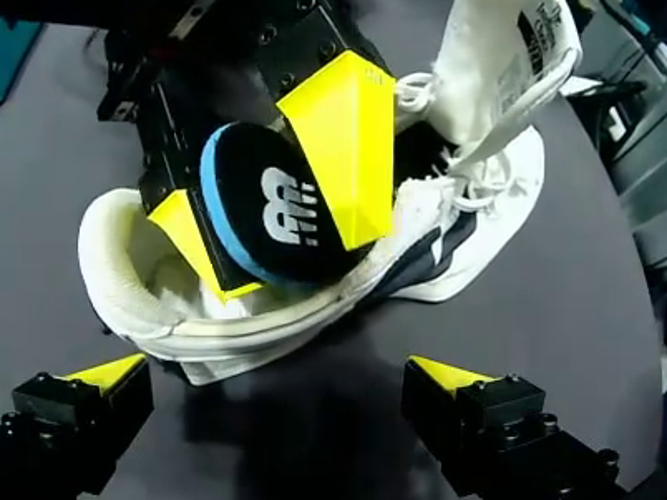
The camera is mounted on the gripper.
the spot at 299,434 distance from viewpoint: 178 millimetres
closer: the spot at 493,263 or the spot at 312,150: the spot at 312,150
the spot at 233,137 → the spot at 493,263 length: 204 millimetres
